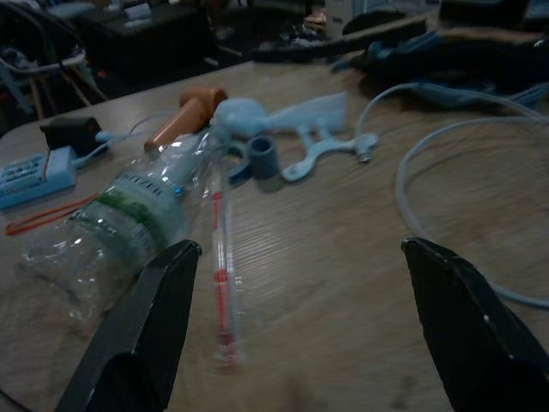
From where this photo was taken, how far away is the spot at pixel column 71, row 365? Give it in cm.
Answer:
around 22.7 cm
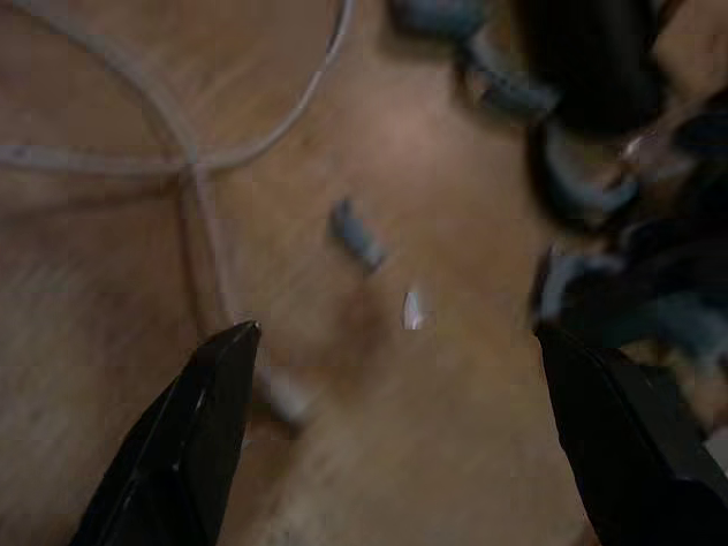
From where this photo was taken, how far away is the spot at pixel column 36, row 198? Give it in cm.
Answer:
around 16.5 cm
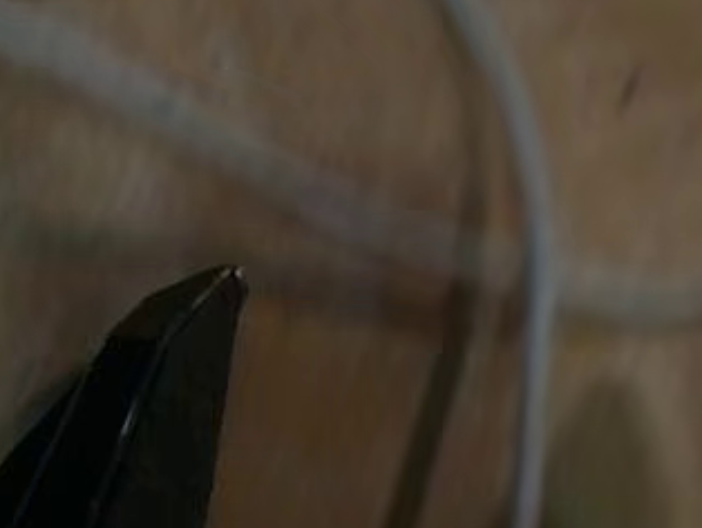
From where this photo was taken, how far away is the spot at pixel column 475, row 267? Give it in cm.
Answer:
around 13.3 cm
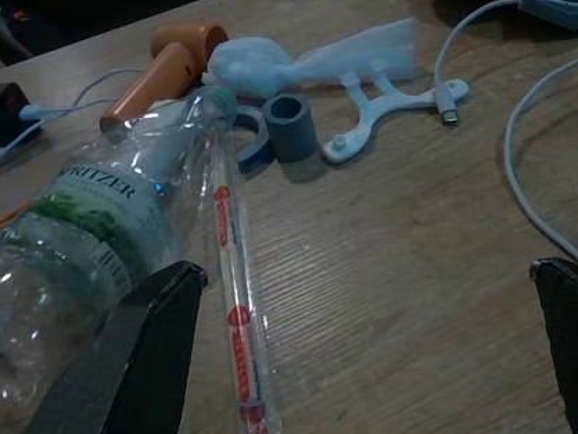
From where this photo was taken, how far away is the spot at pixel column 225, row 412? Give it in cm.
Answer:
around 23.5 cm
